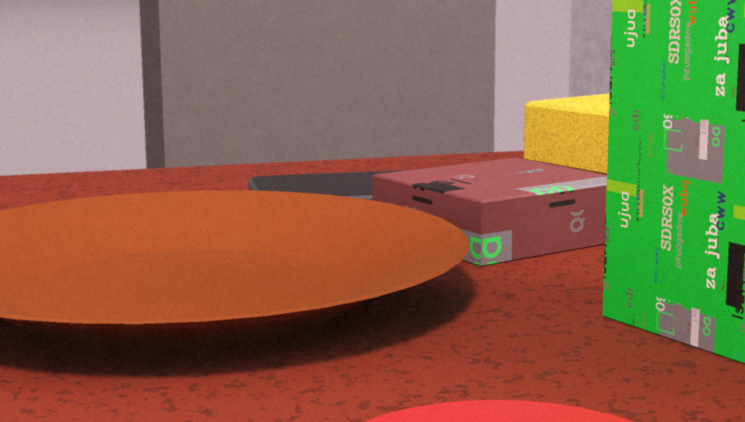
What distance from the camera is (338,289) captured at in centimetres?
44.8

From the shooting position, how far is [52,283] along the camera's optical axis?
0.459m

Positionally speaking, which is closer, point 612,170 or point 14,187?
point 612,170

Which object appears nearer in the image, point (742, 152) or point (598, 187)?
point (742, 152)

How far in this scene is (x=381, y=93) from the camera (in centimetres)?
161.8

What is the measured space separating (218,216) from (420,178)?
0.089 meters

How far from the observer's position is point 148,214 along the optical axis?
1.744 ft

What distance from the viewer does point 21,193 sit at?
2.164 feet

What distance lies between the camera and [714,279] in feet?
1.249

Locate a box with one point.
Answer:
(506, 206)

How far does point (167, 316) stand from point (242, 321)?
0.196 feet

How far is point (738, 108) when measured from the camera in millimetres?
365

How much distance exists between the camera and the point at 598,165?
0.668 meters

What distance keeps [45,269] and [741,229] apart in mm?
259

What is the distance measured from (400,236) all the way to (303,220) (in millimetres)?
56

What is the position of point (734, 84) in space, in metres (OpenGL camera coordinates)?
(0.106, 0.037, -0.366)

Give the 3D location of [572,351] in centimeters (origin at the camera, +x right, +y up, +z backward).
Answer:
(6.2, -4.4, -38.9)

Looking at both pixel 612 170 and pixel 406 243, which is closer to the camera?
pixel 612 170
